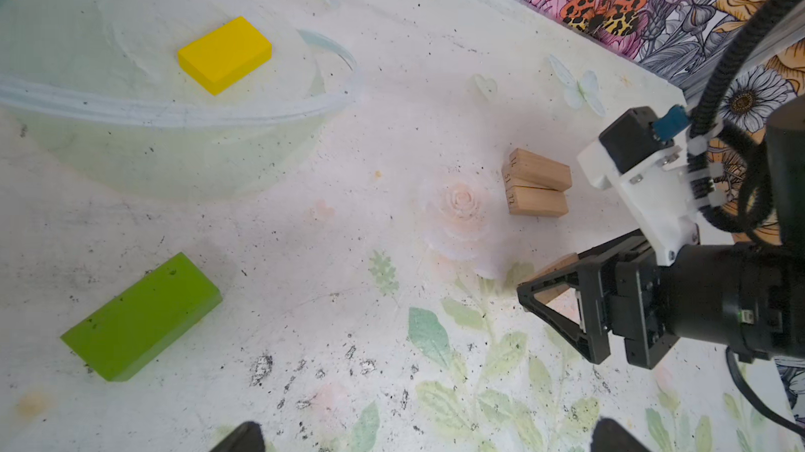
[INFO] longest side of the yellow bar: 0.063 m
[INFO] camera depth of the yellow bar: 0.252 m
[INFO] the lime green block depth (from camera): 0.174 m
